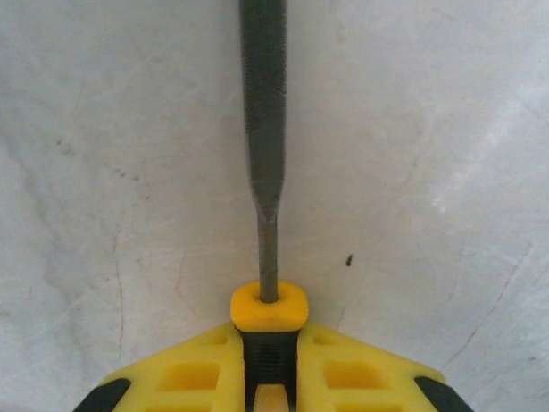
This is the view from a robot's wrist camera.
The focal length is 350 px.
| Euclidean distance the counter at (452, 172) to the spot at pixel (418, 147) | 1 cm. |
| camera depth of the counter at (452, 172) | 7 cm. |
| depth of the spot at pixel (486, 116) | 6 cm. |
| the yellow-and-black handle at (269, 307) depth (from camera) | 8 cm. |
